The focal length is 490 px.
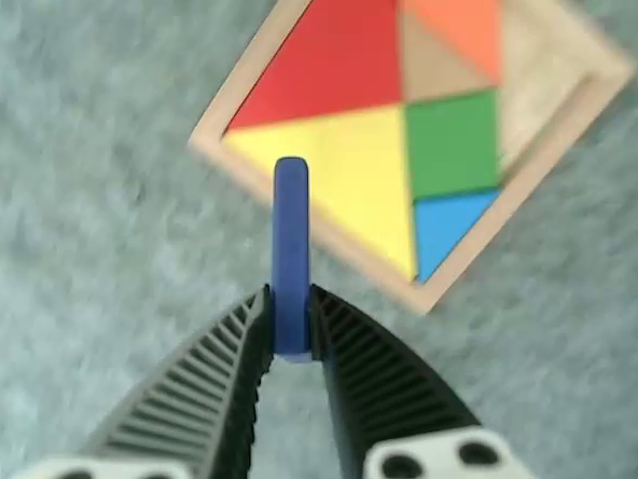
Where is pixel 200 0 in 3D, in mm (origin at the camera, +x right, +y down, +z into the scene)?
(-44, -90, 185)

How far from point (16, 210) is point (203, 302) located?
0.287 ft

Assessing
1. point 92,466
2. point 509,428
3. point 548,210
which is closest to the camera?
point 92,466

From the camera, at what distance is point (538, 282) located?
0.208m

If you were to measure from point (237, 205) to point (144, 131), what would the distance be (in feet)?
0.155

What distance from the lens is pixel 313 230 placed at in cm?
20.1

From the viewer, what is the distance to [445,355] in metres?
0.219

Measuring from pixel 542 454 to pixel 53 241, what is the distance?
0.798 ft

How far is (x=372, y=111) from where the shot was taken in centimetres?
18.5

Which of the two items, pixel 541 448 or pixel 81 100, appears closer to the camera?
pixel 81 100

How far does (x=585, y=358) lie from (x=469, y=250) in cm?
7.7

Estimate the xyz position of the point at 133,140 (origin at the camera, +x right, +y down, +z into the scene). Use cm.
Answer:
(-7.6, -4.0, 20.0)

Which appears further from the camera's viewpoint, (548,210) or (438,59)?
(548,210)

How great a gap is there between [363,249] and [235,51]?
0.305ft

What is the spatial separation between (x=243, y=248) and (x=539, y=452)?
169mm

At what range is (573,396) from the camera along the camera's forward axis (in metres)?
0.220

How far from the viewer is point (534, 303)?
8.27 inches

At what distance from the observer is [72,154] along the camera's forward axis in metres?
0.203

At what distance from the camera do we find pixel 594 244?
202 mm

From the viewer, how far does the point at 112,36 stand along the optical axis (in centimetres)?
19.0

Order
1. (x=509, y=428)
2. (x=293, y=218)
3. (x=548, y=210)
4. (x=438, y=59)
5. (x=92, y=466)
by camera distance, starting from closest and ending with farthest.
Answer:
(x=92, y=466) < (x=293, y=218) < (x=438, y=59) < (x=548, y=210) < (x=509, y=428)

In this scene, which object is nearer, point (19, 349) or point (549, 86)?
point (549, 86)

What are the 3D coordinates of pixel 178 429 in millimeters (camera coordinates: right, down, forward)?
(-24, 32, 83)
